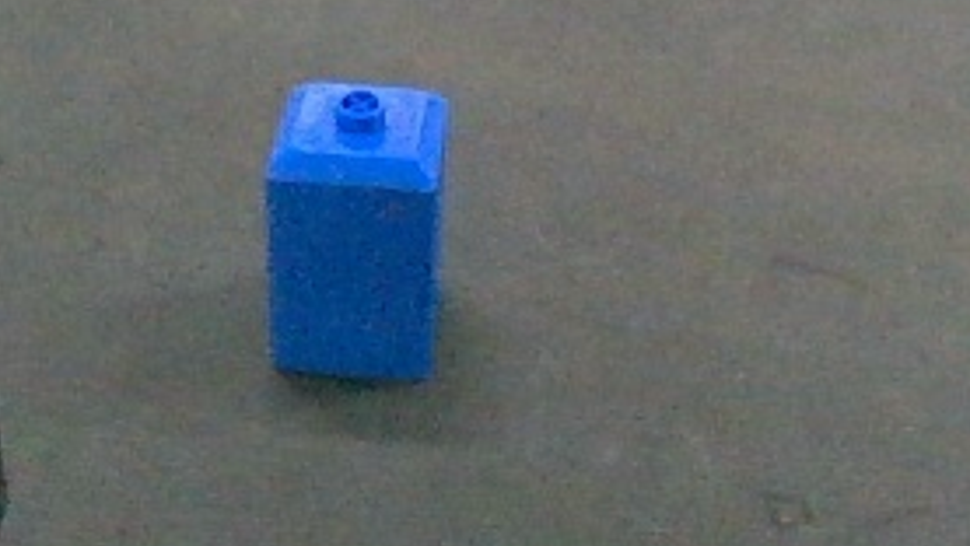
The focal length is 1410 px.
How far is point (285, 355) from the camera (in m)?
0.394
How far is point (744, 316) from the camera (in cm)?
42.7
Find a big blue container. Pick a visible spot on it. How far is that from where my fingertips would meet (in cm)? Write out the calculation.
Where the fingertips would meet: pixel (591, 391), depth ~ 10.0 cm
Big blue container: pixel (358, 155), depth ~ 36.6 cm
Forward = object depth - fingertip depth = 36.6 - 10.0 = 26.6 cm
Right of the fingertips ~ -3.7 cm
Down from the fingertips ~ -0.1 cm
Distance = sqrt(forward**2 + right**2 + down**2) = sqrt(26.6**2 + (-3.7)**2 + (-0.1)**2) = 26.9 cm
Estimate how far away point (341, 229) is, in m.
0.369
